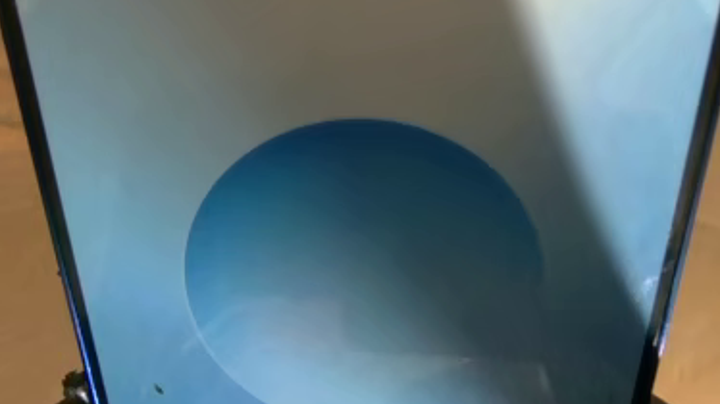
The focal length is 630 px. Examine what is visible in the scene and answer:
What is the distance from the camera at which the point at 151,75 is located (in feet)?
0.221

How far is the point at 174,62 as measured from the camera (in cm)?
6.7

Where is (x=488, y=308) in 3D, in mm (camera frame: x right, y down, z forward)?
(16, 13, 76)

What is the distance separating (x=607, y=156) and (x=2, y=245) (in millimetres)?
253

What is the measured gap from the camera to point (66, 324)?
30.4cm

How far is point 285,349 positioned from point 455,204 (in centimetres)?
2.9

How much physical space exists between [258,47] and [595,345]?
54mm

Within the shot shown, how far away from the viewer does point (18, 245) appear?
0.261 meters

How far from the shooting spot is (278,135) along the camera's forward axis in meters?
0.069

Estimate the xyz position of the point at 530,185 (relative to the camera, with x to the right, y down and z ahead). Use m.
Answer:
(0.019, -0.002, 0.070)

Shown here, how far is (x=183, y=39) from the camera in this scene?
0.066 metres

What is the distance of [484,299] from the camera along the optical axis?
0.076 metres

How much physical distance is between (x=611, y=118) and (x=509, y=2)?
0.054 ft

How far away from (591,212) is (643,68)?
1.7cm

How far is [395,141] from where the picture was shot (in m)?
0.069

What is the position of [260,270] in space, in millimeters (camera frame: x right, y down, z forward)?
(-12, 8, 76)

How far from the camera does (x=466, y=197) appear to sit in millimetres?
71

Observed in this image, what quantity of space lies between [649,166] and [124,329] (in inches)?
2.61
